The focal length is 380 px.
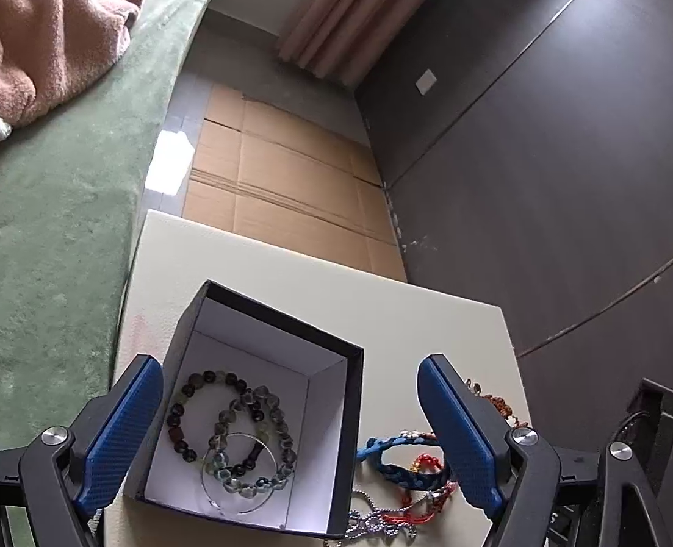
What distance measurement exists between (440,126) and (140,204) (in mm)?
1107

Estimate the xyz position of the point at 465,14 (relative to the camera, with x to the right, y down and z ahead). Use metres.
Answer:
(0.516, -0.945, 1.098)

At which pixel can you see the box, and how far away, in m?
[349,418], 0.200 m

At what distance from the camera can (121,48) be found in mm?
288

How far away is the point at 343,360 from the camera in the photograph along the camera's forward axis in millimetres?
229

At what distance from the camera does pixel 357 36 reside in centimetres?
135.2

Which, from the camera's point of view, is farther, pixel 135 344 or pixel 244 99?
pixel 244 99

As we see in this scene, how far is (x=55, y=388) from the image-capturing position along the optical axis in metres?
0.154

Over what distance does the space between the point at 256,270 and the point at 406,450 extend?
0.617ft

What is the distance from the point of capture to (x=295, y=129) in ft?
4.049

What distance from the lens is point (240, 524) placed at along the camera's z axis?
0.131m

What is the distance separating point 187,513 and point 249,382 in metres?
0.111

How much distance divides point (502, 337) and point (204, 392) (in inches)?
14.67

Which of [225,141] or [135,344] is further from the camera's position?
[225,141]

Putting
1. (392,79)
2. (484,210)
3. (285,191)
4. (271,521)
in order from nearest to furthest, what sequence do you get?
(271,521) < (484,210) < (285,191) < (392,79)

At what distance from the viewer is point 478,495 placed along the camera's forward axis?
7.3 cm

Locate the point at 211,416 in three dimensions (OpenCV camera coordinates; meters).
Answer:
(-0.071, 0.085, 0.201)

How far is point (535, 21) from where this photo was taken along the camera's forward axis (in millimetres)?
830
